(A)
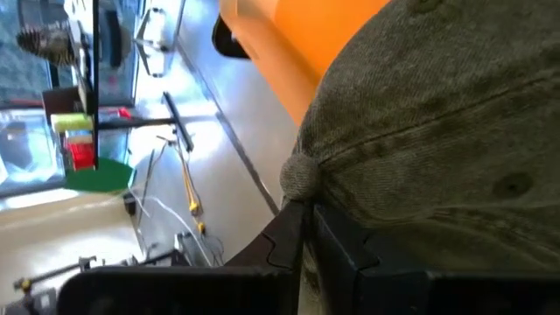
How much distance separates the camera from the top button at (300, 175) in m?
about 0.1 m
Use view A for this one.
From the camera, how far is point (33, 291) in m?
about 2.3 m
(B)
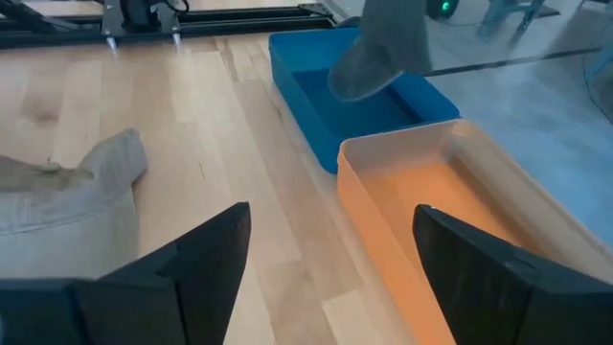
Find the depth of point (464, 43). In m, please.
about 2.8 m
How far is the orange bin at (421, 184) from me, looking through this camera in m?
about 0.4 m
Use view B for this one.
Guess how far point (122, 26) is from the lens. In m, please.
about 0.5 m
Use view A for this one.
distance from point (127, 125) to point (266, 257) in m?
about 2.8 m
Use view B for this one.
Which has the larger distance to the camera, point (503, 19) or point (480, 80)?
point (503, 19)
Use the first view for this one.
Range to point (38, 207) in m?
about 3.8 m
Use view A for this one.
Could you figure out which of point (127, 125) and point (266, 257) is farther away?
point (127, 125)
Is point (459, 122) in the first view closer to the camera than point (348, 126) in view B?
yes
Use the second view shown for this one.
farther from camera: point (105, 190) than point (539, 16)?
no
